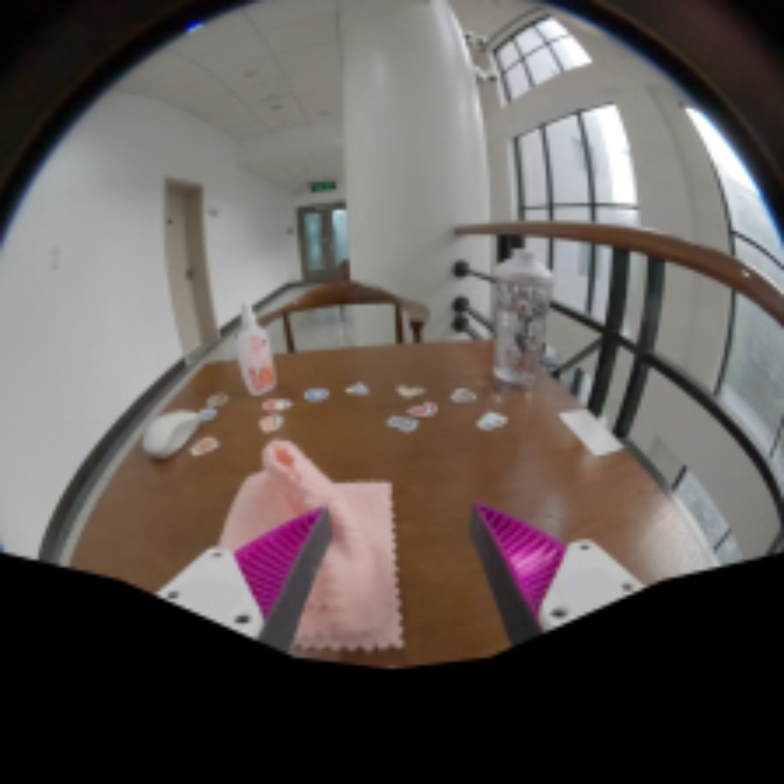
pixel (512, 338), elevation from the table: 3.3 inches
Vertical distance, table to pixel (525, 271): 7.2 inches
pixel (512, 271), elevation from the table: 7.1 inches
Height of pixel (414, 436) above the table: 0.0 inches
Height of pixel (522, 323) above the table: 4.3 inches
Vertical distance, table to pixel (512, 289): 6.1 inches
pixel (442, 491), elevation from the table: 0.0 inches
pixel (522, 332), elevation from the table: 3.8 inches
